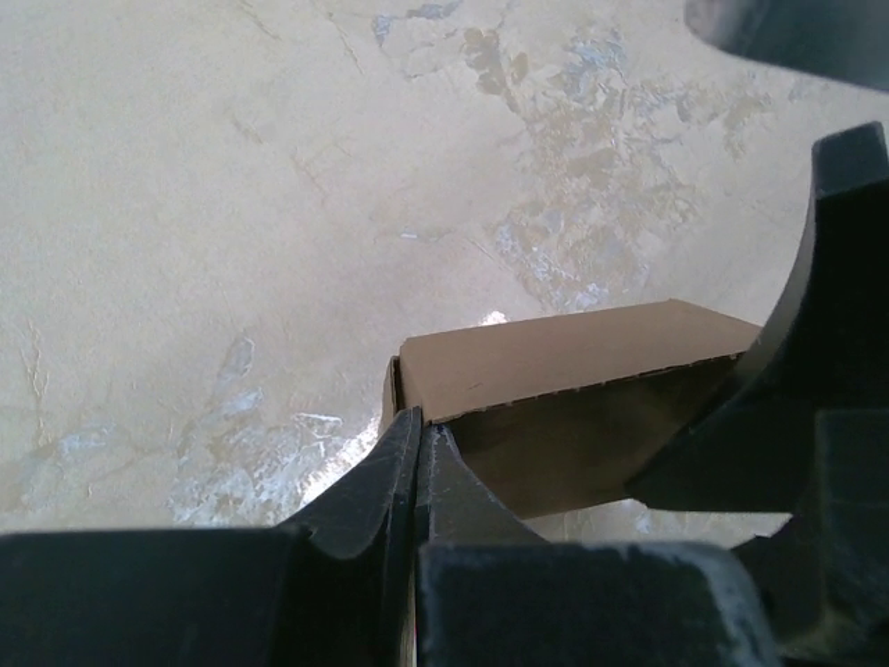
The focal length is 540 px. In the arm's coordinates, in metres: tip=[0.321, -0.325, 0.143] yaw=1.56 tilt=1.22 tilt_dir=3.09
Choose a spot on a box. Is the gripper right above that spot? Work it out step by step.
Box: at (535, 437)
Spot straight below the gripper: (404, 482)
Offset right in the image ~ 0.036 m
Offset up in the image ~ 0.000 m
Image right, in the arm's axes = (cos(yaw), sin(yaw)) = (cos(1.56), sin(1.56)) = (0.011, 1.000)
Image up, in the arm's axes = (-sin(yaw), cos(yaw)) = (-1.000, 0.011)
Move = offset right * image right + offset up * image up = 0.036 * (0.011, 1.000) + 0.000 * (-1.000, 0.011) = (0.000, 0.036) m
Target = tip + move = (0.321, -0.325) + (0.000, 0.036) = (0.321, -0.289) m
Distance to move = sqrt(0.000**2 + 0.036**2) = 0.036 m
Lined up (within 0.02 m)? 0.036 >= 0.02, so no
